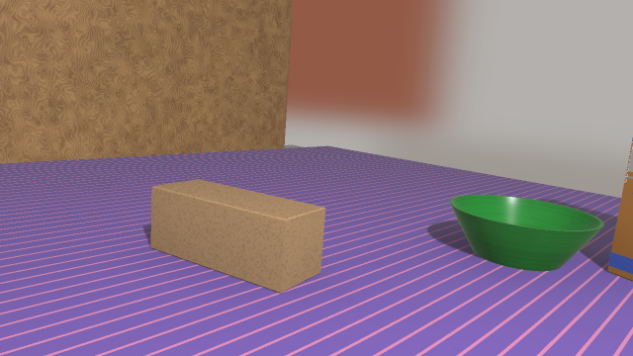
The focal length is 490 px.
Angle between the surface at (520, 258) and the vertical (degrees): 33
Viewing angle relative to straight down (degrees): 80
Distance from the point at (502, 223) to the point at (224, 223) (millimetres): 165
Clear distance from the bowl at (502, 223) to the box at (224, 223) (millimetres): 100
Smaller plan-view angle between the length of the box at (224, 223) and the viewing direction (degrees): 58
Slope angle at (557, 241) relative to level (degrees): 60
